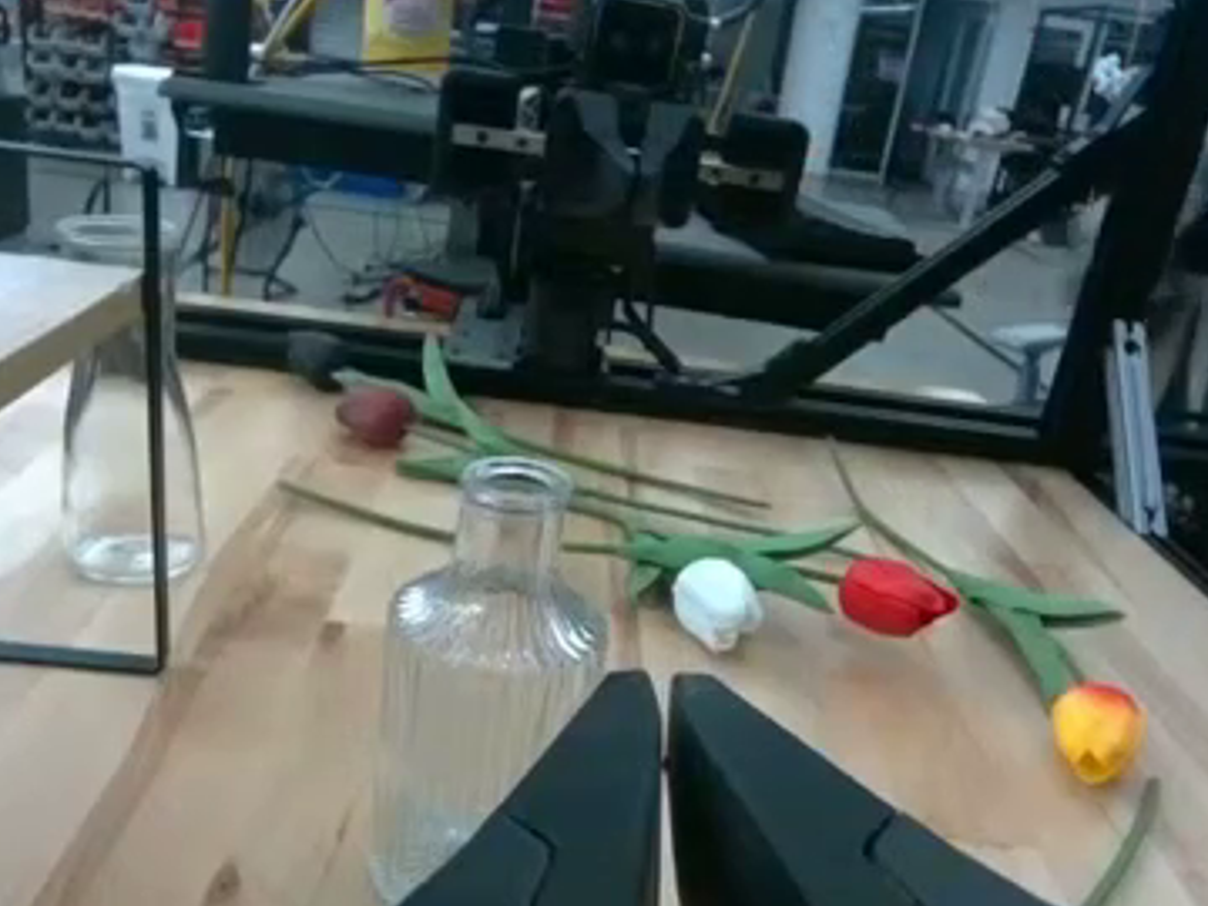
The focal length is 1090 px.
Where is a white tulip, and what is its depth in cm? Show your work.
Pixel: (716, 598)
Edge pixels: (683, 571), (745, 632)
Size in the image = √((745 - 683)² + (632 - 571)²) = 87 px
Physical size ≈ 3.6 cm
Distance from the camera = focal length · physical size / size in the image = 1090 · 3.6 / 87 = 45.1 cm
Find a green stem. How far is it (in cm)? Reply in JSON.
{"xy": [1129, 857], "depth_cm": 35.8}
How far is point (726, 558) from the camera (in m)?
0.50
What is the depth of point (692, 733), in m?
0.09
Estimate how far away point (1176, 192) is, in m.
0.65
